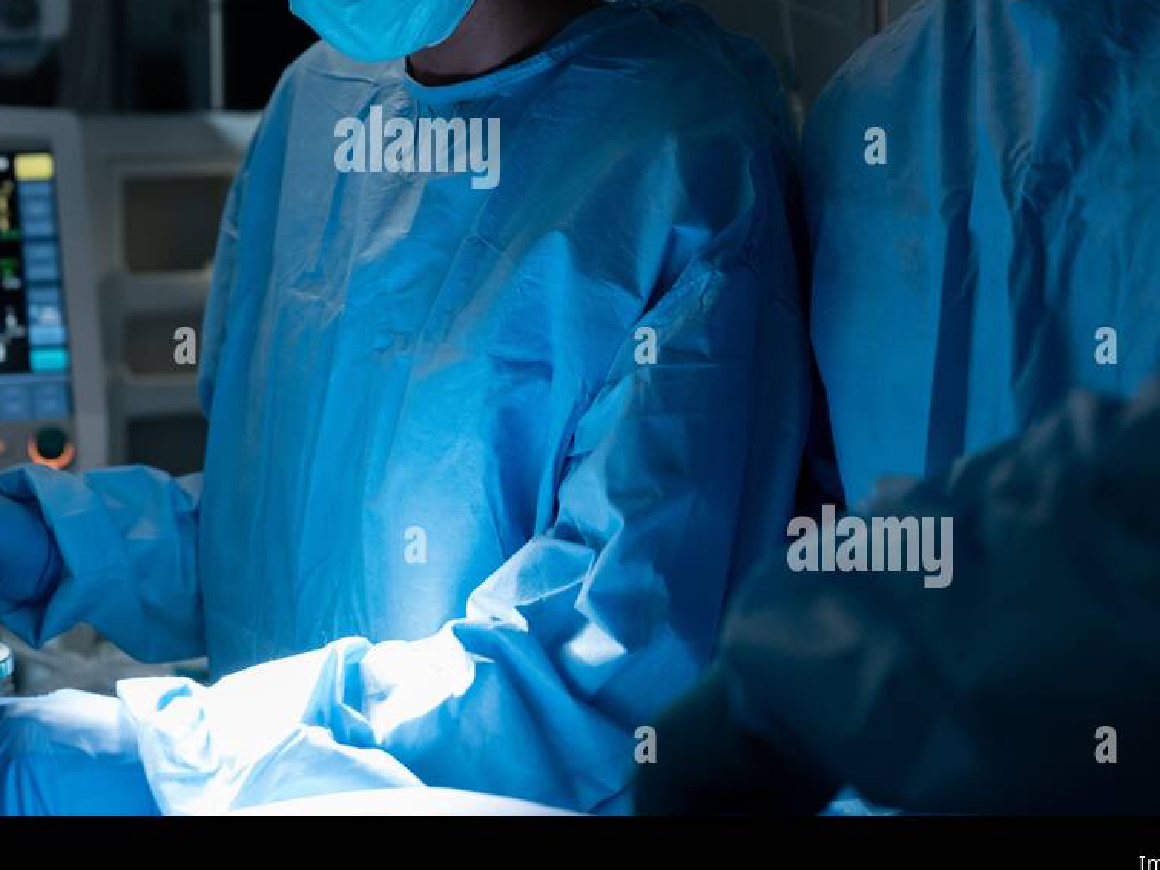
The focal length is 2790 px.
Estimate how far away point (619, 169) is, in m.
1.968
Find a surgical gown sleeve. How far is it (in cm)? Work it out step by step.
Location: (543, 602)
Edge pixels: (184, 812), (801, 362)
Apparent size = sqrt((801 - 184)**2 + (812 - 362)**2) = 764 px
True size ~ 50.4 cm
Distance = focal length * true size / apparent size = 2790 * 50.4 / 764 = 184.1 cm
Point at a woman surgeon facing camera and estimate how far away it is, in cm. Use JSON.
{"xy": [419, 319], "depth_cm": 201.6}
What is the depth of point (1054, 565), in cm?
154.6
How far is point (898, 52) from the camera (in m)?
1.862
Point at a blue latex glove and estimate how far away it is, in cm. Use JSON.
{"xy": [17, 761], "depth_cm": 179.0}
